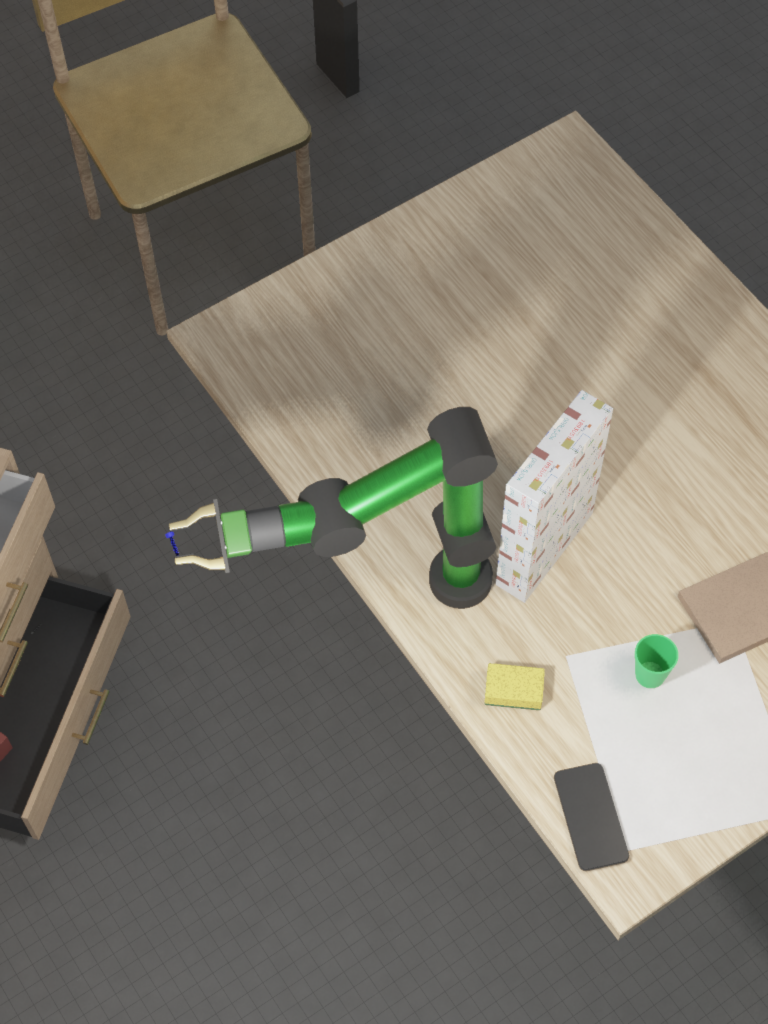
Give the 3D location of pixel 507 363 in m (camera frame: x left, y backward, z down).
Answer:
(-0.210, -2.980, -0.252)

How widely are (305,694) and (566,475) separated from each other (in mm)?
1189

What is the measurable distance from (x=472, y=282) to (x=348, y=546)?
0.795m

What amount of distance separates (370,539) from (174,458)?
3.693 feet

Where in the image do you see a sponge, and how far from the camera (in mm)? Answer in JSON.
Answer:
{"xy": [514, 686], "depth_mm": 2650}

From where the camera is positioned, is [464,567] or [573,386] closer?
[464,567]

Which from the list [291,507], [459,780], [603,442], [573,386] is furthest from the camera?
[459,780]

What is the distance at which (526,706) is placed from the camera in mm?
2659

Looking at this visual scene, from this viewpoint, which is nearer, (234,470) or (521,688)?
(521,688)

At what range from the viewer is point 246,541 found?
239.6cm

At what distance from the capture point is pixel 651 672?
8.571 ft

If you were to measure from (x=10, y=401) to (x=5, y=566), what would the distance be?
3.320ft

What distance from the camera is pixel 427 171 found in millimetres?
4231

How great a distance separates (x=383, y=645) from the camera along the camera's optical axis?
11.864 feet

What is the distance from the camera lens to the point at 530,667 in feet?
8.748

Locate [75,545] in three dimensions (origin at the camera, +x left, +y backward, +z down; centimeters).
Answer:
(65.6, -373.6, 7.1)

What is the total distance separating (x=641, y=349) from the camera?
2992 millimetres

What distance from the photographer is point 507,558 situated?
8.780 ft
